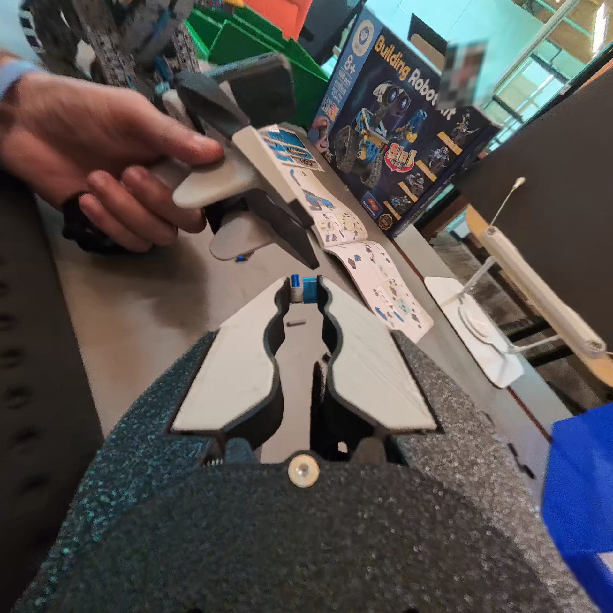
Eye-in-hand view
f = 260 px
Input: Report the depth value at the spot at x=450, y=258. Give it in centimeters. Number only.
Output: 299.9
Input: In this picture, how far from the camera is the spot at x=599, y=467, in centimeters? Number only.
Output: 30.2
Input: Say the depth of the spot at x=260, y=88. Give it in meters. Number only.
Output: 0.208
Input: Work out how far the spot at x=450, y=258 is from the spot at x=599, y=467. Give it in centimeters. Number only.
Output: 310.2
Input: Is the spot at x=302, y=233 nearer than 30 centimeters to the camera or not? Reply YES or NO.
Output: YES.
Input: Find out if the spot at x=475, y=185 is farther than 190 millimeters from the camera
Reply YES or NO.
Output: YES.
